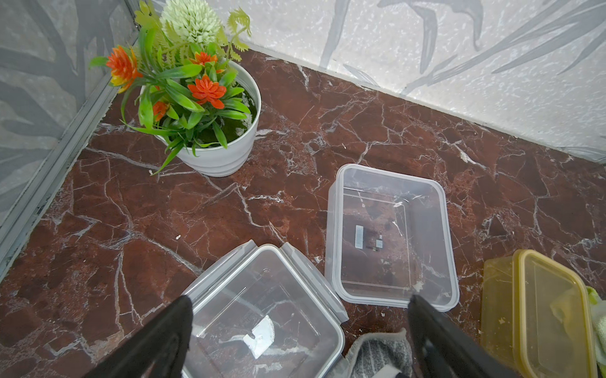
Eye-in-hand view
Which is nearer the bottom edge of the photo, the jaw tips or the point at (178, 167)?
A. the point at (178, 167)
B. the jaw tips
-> B
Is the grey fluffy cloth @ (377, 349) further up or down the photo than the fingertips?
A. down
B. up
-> A
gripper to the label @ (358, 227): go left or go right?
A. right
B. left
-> A
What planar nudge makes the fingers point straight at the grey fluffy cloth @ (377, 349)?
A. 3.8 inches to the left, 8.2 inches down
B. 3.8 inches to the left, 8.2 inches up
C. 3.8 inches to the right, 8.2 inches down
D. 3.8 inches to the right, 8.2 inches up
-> C
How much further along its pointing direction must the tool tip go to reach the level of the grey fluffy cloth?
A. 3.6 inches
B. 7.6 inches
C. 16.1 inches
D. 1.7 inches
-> A
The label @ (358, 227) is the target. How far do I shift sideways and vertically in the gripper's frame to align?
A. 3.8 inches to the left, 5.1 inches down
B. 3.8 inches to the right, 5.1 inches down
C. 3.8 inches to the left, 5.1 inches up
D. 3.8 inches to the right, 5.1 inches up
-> B
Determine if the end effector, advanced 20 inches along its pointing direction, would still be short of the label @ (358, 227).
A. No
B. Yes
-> A
